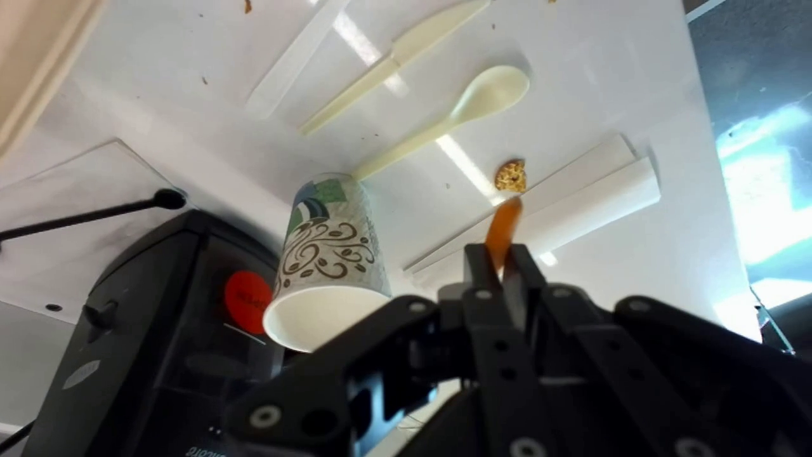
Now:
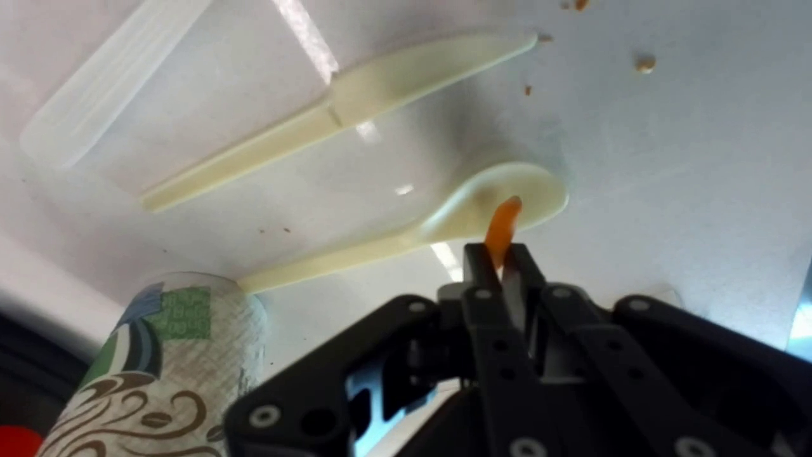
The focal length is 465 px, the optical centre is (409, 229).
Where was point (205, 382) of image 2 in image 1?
[351, 219]
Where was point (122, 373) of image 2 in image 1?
[310, 219]
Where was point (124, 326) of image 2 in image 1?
[300, 203]
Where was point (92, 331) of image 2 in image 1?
[274, 228]
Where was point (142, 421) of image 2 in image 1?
[329, 235]
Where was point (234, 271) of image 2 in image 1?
[349, 168]
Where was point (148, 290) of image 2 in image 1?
[305, 186]
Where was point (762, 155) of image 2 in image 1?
[638, 35]
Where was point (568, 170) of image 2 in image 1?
[527, 67]
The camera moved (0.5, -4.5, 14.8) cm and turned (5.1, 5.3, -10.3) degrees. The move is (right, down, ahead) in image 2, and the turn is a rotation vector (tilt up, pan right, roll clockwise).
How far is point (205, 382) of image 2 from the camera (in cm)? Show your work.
Same point in image 1: (351, 219)
Lens distortion: small
Without the rotation = (351, 219) rotated by (-5.1, -5.3, 10.3) degrees = (306, 246)
Disparity in y = 246 - 382 = -136 px
Pixels from centre = 246 - 229 = 17 px
Depth = (focal length · move down - pixels from centre · move ahead) / disparity = (465 · (-4.5) - 17 · 14.8) / (-136) = (-2092.5 - 251.6) / (-136) = -2344.1 / (-136) = 17.2 cm
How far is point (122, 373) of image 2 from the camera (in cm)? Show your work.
Same point in image 1: (310, 219)
Lens distortion: small
Without the rotation = (310, 219) rotated by (-5.1, -5.3, 10.3) degrees = (264, 239)
Disparity in x = 264 - 122 = 142 px
Pixels from centre = 264 - 409 = -145 px
Depth = (focal length · move right - pixels from centre · move ahead) / disparity = (465 · 0.5 - (-145) · 14.8) / 142 = (232.5 - (-2146)) / 142 = 2378.5 / 142 = 16.8 cm
